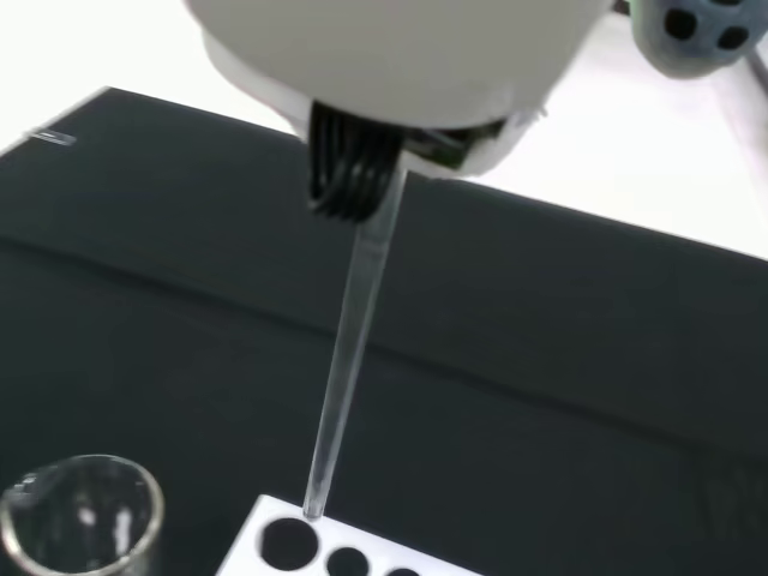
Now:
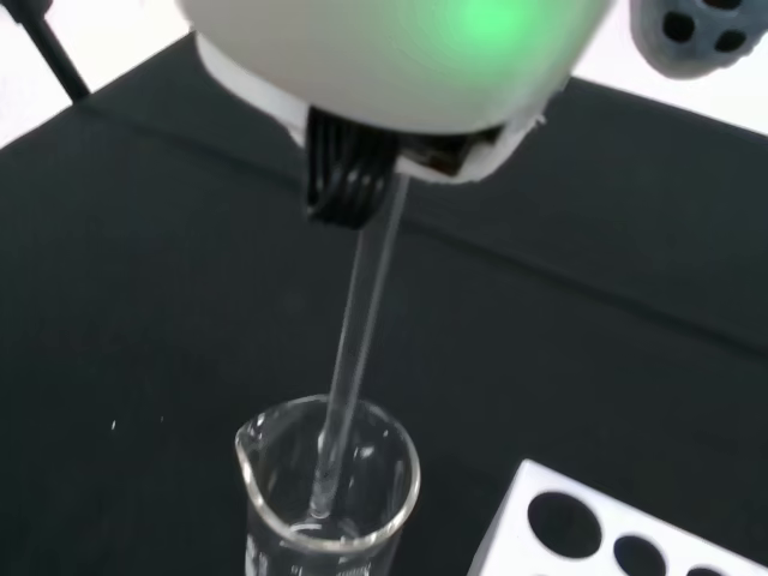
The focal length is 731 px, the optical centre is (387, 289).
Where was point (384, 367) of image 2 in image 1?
[187, 434]
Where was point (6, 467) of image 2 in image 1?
out of view
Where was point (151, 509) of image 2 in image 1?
out of view
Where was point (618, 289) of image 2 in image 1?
[407, 351]
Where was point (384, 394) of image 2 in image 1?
[184, 458]
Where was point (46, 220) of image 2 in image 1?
out of view
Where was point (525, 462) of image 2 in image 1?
[260, 497]
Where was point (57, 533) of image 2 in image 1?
out of view
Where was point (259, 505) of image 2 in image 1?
[15, 549]
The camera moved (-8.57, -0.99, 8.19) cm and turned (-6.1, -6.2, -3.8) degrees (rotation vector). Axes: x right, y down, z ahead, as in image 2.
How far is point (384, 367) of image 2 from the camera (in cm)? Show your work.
In image 1: (187, 434)
Lens distortion: small
Corrected for the turn = (187, 434) rotated by (6.1, 6.2, 3.8) degrees = (266, 342)
Shift in x = 266 − 384 = -118 px
Pixels from centre = 266 − 387 = -121 px
Depth = (focal length × move right − pixels from centre × move ahead) / shift = (731 × (-8.57) − (-121) × 8.19) / (-118) = (-6264.67 − (-990.99)) / (-118) = -5273.68 / (-118) = 44.7 cm
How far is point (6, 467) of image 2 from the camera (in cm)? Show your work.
In image 1: out of view, so can't triangulate
Estimated depth ≈ 36.9 cm
